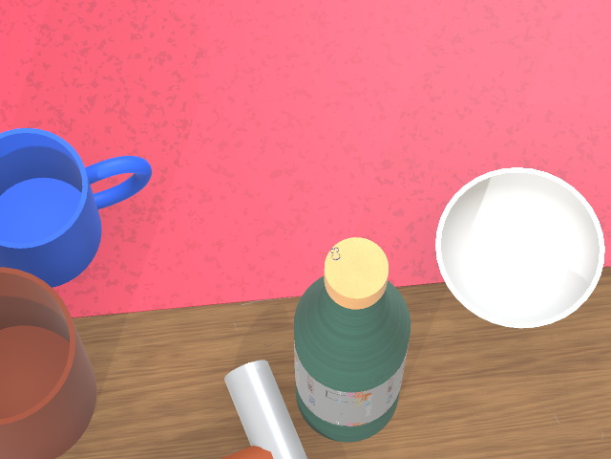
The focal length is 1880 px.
1. Which is nearer to the camera, would you say: the bowl at [519, 248] or the bottle at [350, 344]?
Pretty sure it's the bottle.
2. Tell me how far into the scene the mug at [52, 200] sits, measured from the camera.
112.9 centimeters or so.
3. how far the bottle at [350, 344] from the mug at [52, 200]
I get 27.4 centimeters.
4. What distance separates the surface at [25, 383] from the camera?
Estimated at 109.1 centimeters.
5. Find the distance between the surface at [285, 315] and the camera.
Looks like 111.0 centimeters.
6. Quick one: depth of the surface at [307, 101]?
It's 115.4 centimeters away.
